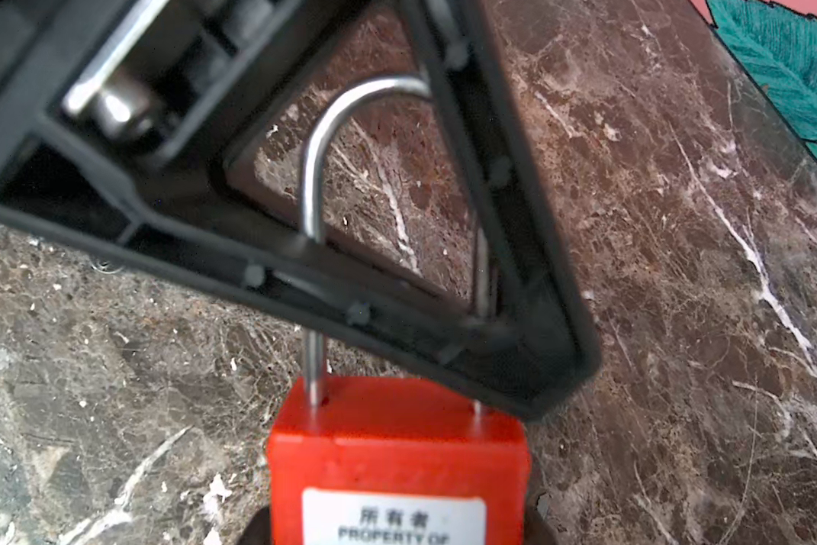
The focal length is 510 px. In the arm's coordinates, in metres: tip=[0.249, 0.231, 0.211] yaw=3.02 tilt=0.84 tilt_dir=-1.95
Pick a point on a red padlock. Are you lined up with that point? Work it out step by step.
Red padlock: pixel (394, 480)
Where the gripper would land if it went straight down: (382, 534)
Offset right in the picture ≈ -0.005 m (as if seen from straight overhead; perspective puts the point's pixel right of the landing spot)
Offset up in the picture ≈ 0.010 m
Picture right, in the arm's axes = (cos(yaw), sin(yaw)) = (cos(3.02), sin(3.02)) = (-0.993, 0.121)
Picture up, in the arm's axes = (-sin(yaw), cos(yaw)) = (-0.121, -0.993)
Move = offset right × picture right + offset up × picture up = -0.005 × (-0.993, 0.121) + 0.010 × (-0.121, -0.993) = (0.004, -0.011) m
New position = tip + move = (0.249, 0.231) + (0.004, -0.011) = (0.253, 0.220) m
Length of the move = √(0.004² + (-0.011)²) = 0.012 m
Lined up (within 0.02 m)? 0.012 < 0.02, so yes
